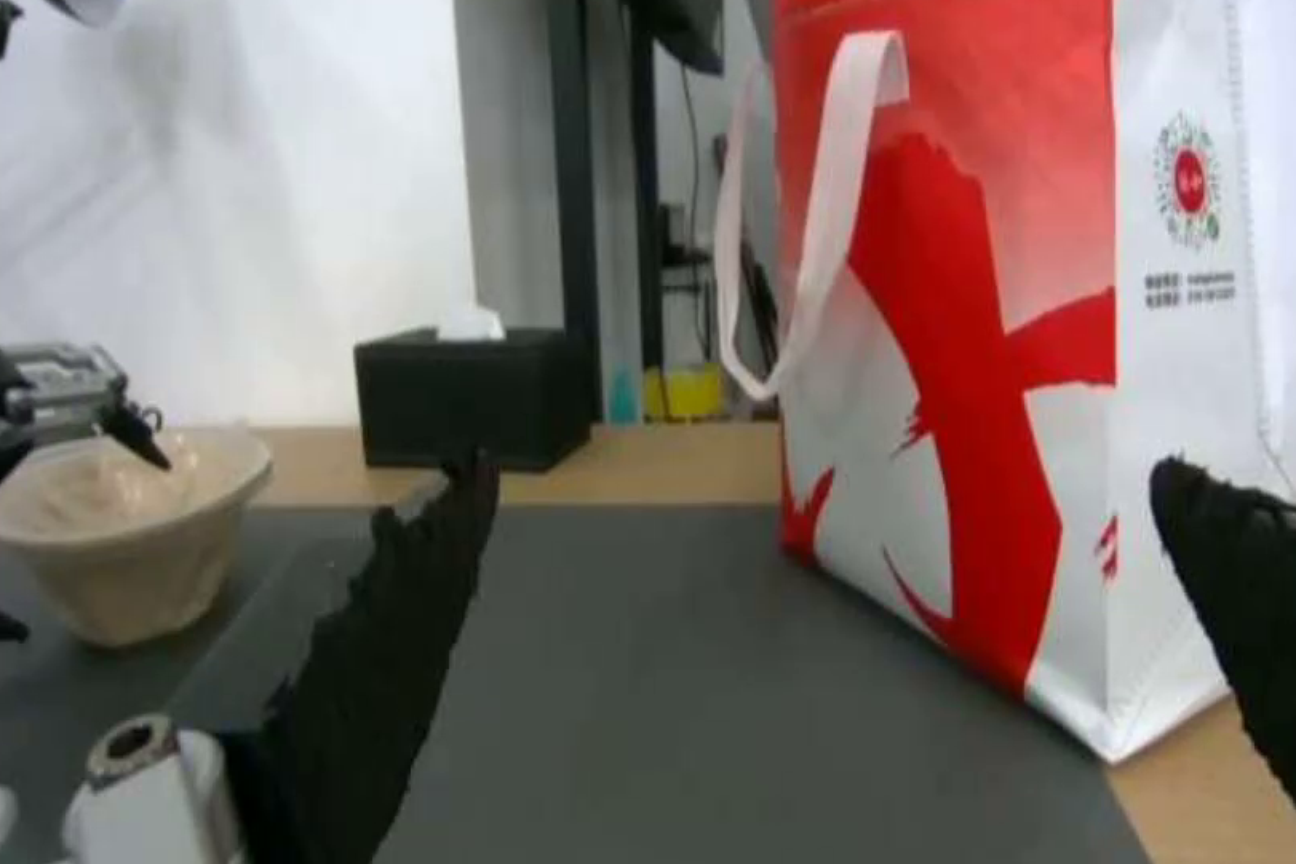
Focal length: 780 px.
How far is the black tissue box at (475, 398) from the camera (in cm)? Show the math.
Real size ≈ 22.8 cm
Edges: (357, 397), (589, 400)
Size in the image = √((589 - 357)² + (400 - 397)²) = 232 px
Depth = focal length · real size / size in the image = 780 · 22.8 / 232 = 76.7 cm
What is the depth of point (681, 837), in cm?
33.1
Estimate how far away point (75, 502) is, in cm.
51.4
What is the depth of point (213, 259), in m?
0.931
